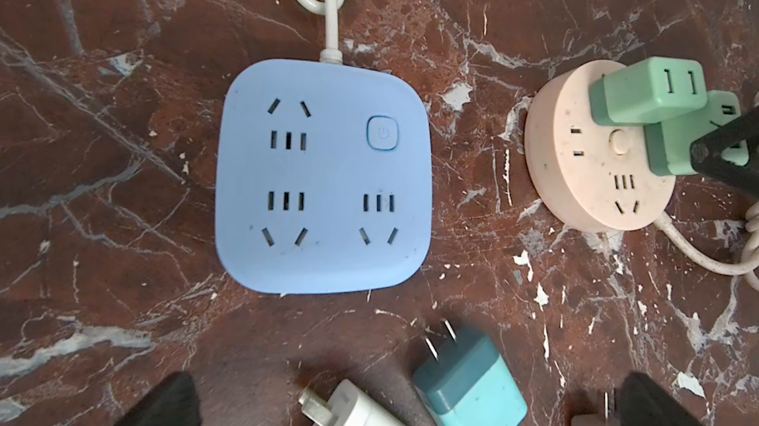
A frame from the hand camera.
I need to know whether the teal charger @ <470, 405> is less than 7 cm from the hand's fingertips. no
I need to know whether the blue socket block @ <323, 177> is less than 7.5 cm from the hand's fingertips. no
